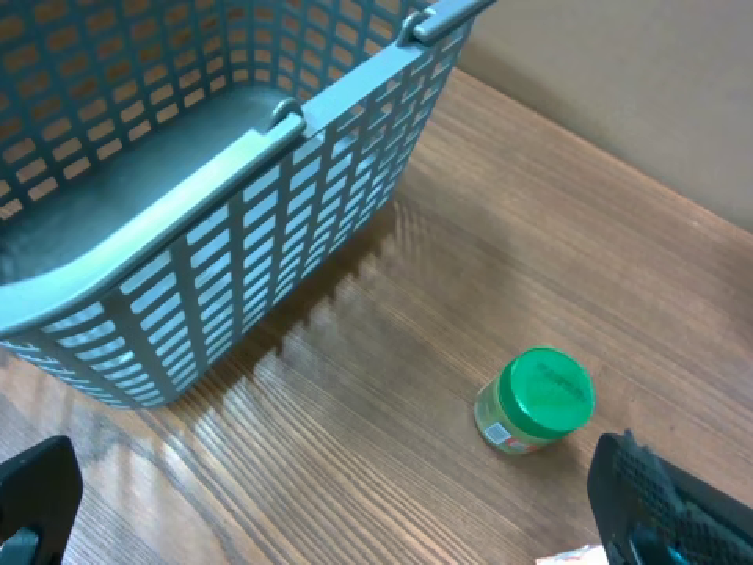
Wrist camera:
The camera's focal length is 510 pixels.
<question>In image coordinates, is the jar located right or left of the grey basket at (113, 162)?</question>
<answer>Right</answer>
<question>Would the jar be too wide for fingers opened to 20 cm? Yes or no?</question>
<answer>No</answer>
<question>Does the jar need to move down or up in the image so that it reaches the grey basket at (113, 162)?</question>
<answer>Up</answer>
